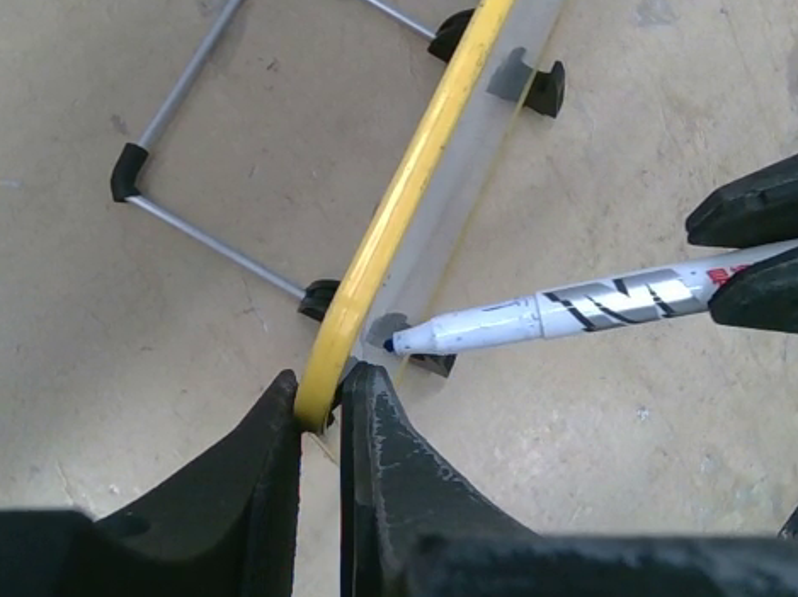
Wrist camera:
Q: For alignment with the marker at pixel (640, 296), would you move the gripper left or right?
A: right
